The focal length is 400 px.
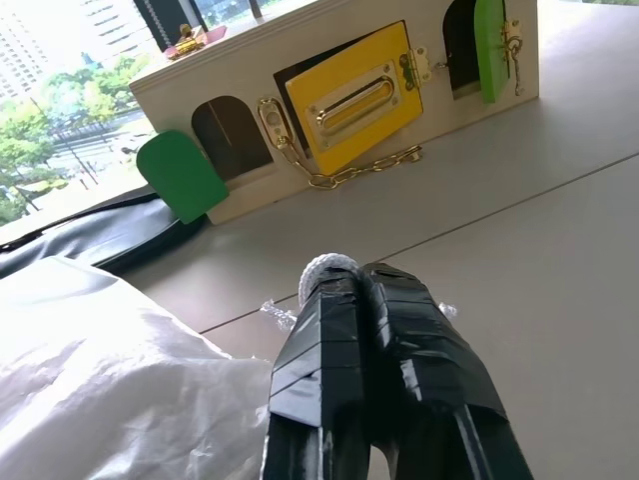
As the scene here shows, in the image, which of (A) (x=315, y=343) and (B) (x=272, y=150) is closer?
(A) (x=315, y=343)

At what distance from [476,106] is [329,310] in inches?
11.45

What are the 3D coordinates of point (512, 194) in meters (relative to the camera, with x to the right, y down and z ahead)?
(0.120, -0.028, 0.233)

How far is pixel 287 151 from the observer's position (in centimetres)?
30.2

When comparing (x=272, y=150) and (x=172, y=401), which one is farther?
(x=272, y=150)

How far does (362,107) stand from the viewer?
0.281 meters

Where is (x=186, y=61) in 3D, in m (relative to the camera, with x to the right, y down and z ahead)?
(-0.084, -0.121, 0.263)

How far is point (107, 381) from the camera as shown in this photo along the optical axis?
0.118 m

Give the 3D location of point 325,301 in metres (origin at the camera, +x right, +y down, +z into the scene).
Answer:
(0.003, 0.012, 0.075)

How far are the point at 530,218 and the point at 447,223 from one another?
4.4cm

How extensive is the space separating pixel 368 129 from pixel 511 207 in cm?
11.6

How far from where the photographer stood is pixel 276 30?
252mm

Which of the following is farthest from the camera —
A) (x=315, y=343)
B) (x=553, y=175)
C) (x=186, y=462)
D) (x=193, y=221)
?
(x=193, y=221)

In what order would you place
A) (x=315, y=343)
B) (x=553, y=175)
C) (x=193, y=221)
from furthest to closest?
(x=193, y=221)
(x=553, y=175)
(x=315, y=343)

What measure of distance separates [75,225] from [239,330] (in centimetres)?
25.3

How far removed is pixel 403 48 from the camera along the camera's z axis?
10.59 inches

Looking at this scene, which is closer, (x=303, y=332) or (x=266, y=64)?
(x=303, y=332)

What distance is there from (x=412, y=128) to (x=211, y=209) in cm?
17.8

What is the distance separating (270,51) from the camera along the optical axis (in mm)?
262

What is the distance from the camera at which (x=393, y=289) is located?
0.076 m

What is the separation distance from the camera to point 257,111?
0.286m

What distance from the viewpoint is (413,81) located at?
283 mm

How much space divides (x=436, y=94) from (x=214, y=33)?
0.554ft
